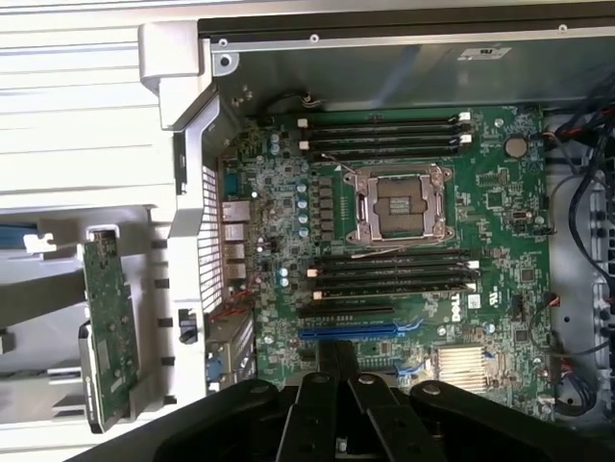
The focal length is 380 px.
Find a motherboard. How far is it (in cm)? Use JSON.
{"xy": [389, 231], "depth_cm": 35.4}
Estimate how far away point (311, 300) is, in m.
0.356
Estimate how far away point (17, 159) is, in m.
0.376
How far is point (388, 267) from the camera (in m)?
0.353
